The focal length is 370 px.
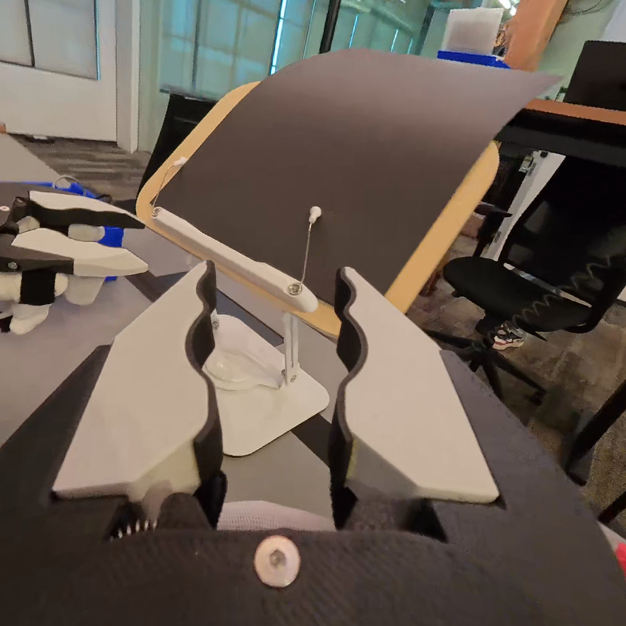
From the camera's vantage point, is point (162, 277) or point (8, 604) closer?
point (8, 604)

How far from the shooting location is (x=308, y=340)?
57.4 cm

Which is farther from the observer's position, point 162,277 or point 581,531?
point 162,277

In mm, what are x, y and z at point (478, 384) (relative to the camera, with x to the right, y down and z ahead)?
(36, 16, 87)

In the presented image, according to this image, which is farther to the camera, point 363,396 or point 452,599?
point 363,396

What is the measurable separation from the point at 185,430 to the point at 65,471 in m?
0.021

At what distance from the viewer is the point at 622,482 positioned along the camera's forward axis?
1629 millimetres

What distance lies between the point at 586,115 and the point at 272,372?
126.0 centimetres

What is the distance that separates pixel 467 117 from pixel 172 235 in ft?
1.015

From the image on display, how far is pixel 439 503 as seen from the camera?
64 millimetres

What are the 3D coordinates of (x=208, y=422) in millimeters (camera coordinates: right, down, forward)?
(-21, 22, 72)

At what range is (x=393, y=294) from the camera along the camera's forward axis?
0.990ft

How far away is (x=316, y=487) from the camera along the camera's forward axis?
0.356 metres

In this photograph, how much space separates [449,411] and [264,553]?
1.82 inches

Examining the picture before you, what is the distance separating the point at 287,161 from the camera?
0.387m

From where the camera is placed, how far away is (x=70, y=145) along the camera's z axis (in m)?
4.328

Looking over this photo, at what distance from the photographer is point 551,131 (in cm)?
131.3

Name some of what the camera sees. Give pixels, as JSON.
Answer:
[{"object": "office chair", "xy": [529, 294]}]
